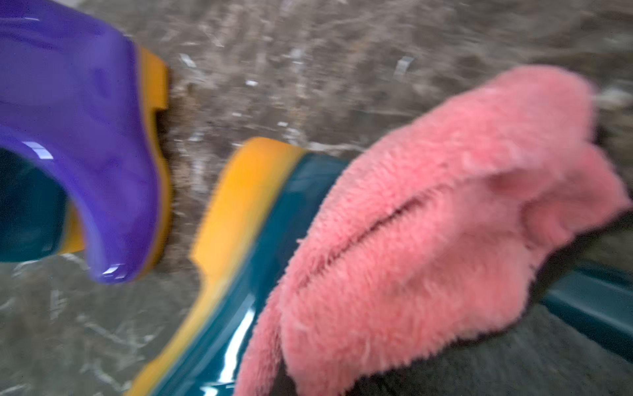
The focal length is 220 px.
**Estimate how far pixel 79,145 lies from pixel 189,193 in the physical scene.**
9 cm.

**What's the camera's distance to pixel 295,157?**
12 cm.

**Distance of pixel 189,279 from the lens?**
22 cm.

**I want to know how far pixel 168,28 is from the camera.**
28 cm.

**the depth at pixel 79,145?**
19 cm.

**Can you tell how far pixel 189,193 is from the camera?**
23 cm.

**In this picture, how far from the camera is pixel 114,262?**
20 cm.

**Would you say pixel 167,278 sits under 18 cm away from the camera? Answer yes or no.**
No.

